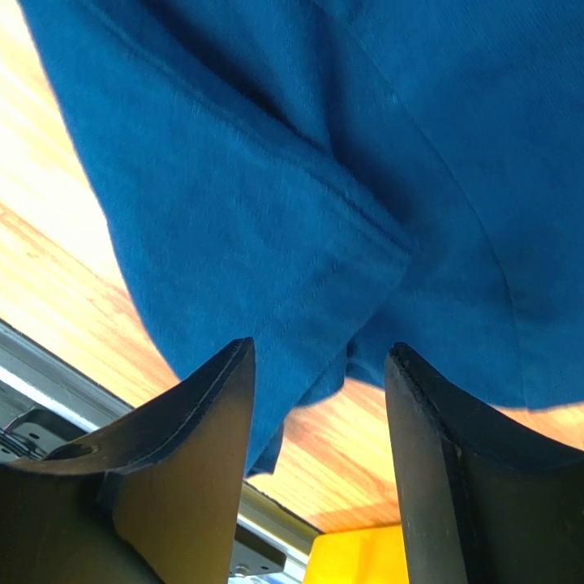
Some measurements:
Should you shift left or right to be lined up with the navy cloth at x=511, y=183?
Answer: right
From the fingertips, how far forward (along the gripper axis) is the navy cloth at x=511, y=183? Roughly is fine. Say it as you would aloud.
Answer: three centimetres
